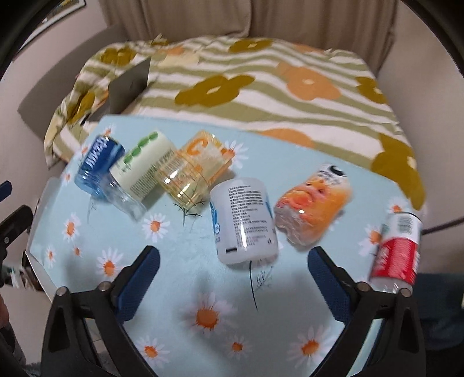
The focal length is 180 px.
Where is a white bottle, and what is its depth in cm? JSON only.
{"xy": [244, 228], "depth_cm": 15.3}
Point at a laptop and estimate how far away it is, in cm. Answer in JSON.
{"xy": [126, 87], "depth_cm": 55.4}
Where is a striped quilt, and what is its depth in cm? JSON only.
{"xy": [305, 96], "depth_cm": 56.7}
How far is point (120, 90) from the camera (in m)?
0.526
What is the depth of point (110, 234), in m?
0.218
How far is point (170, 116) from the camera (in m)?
0.559
